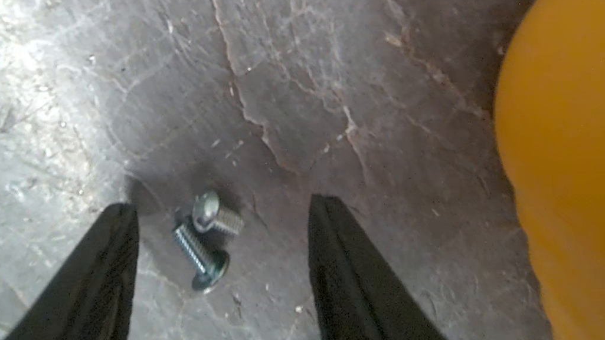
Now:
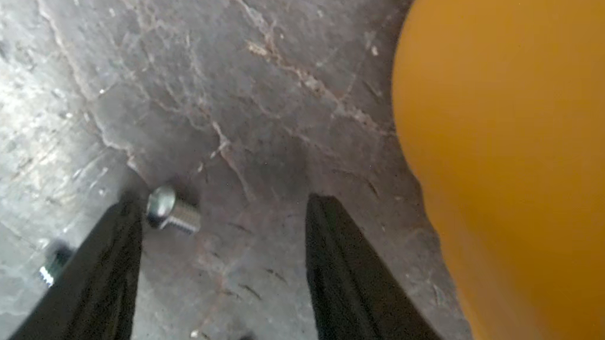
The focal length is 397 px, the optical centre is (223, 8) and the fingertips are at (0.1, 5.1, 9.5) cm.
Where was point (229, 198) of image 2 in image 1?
[348, 180]
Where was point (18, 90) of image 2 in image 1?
[175, 61]
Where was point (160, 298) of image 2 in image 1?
[273, 271]
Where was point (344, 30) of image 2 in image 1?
[474, 29]
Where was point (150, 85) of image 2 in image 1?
[292, 66]
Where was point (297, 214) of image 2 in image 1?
[407, 201]
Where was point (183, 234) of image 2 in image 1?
[300, 211]
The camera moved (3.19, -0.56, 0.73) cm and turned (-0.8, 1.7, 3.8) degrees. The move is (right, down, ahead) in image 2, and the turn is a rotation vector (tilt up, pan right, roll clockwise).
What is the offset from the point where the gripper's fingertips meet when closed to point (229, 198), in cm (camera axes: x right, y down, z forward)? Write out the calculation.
In image 1: (348, 180)
Lens distortion: small
Corrected for the turn = (348, 180) rotated by (0.8, -1.7, -3.8) degrees = (345, 164)
Disparity in x = 345 - 229 = 116 px
Pixels from centre = 345 - 223 = 122 px
Depth = (focal length · move right - pixels from centre · move ahead) / disparity = (397 · 3.19 - 122 · 0.73) / 116 = (1266.43 - 89.06) / 116 = 1177.37 / 116 = 10.1 cm
Right of the camera ≈ 0.1 cm
Down from the camera ≈ 4.6 cm
From the fingertips = (right, down, depth) - fingertips = (0.1, 4.6, 10.1) - (0.1, 5.1, 9.5) = (0.0, -0.5, 0.6) cm
Between the fingers? maybe
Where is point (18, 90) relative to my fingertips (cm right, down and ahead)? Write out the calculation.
In image 1: (175, 61)
Lens distortion: small
Corrected for the turn = (175, 61) rotated by (0.8, -1.7, -3.8) degrees = (167, 59)
Disparity in x = 167 - 18 = 149 px
Pixels from centre = 167 - 223 = -56 px
Depth = (focal length · move right - pixels from centre · move ahead) / disparity = (397 · 3.19 - (-56) · 0.73) / 149 = (1266.43 - (-40.88)) / 149 = 1307.31 / 149 = 8.8 cm
Right of the camera = (x - centre x) · depth / focal length = (18 - 223) · 8.8 / 397 = -4.5 cm
Down from the camera = (y - centre y) · depth / focal length = (90 - 8) · 8.8 / 397 = 1.8 cm
From the fingertips = (right, down, depth) - fingertips = (-4.5, 1.8, 8.8) - (0.1, 5.1, 9.5) = (-4.6, -3.3, -0.7) cm
Between the fingers? no
